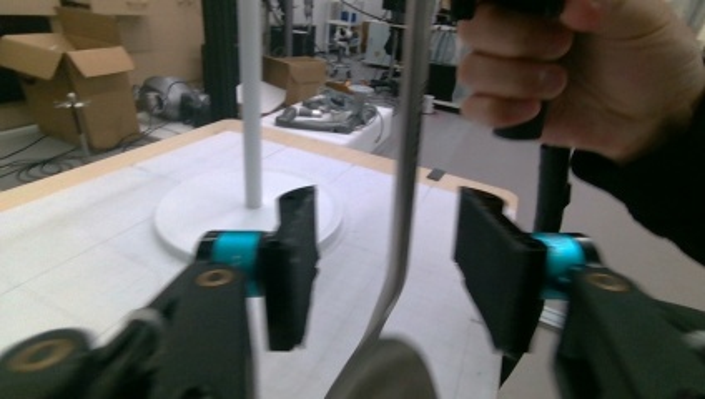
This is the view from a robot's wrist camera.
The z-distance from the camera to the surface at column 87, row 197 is 422 millimeters.
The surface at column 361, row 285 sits 338 millimeters from the camera.
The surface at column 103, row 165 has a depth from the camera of 496 millimeters.
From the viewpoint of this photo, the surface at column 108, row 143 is 2015 millimeters away.
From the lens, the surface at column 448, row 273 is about 366 millimeters away.
